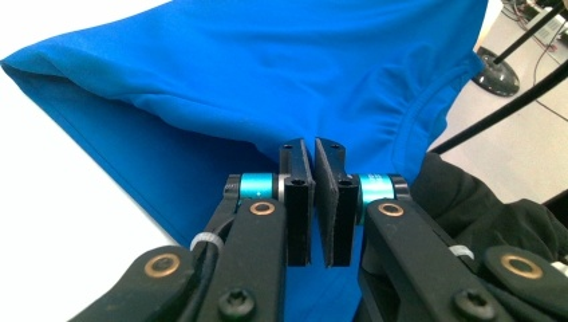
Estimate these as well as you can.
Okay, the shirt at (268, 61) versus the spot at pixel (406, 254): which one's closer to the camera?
The spot at pixel (406, 254).

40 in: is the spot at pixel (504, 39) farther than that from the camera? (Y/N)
Y.

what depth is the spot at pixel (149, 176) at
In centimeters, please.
About 15.8 cm.

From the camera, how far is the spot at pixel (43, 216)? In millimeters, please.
About 133 mm.

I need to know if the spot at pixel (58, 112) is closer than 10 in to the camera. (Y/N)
Y.

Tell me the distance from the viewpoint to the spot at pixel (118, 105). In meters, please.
About 0.171 m.

